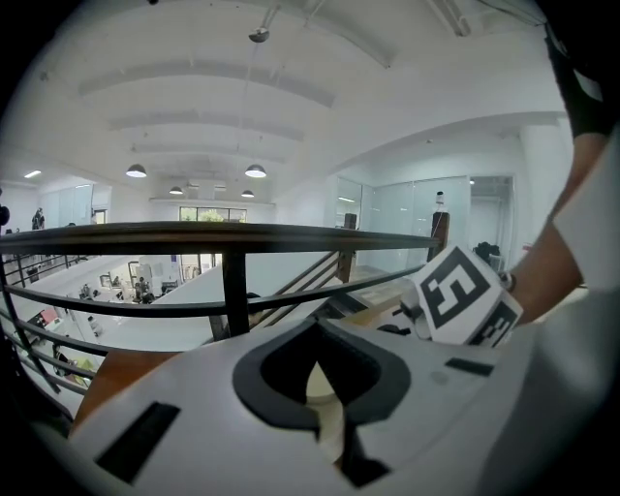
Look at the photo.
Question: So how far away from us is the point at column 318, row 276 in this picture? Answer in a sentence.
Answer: In this image, the depth of the point at column 318, row 276 is roughly 2.25 m.

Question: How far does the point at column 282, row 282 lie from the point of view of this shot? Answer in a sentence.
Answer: Judging by eye, the point at column 282, row 282 is 2.01 m from the camera.

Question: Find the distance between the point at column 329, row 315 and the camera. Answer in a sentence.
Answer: The depth of the point at column 329, row 315 is 2.28 m.

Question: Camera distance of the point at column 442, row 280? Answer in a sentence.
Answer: The distance from the camera to the point at column 442, row 280 is 0.10 m.

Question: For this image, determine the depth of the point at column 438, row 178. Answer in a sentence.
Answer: The z-distance from the camera to the point at column 438, row 178 is 2.38 m.

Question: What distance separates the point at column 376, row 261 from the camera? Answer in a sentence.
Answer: The point at column 376, row 261 is at a depth of 3.90 m.

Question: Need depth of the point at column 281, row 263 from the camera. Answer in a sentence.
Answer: The point at column 281, row 263 lies at roughly 2.01 m from the camera.

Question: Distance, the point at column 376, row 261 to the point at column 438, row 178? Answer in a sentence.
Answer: The vector from the point at column 376, row 261 to the point at column 438, row 178 has a length of 2.56 m.

